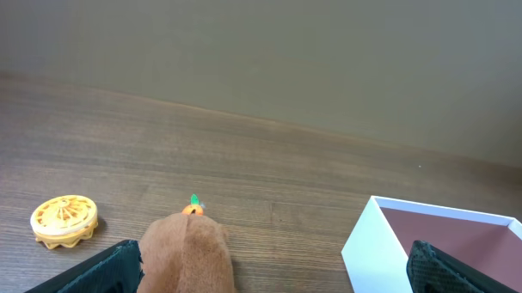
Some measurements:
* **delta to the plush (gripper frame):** Left 2 inches, down 3 inches, forward 2 inches.
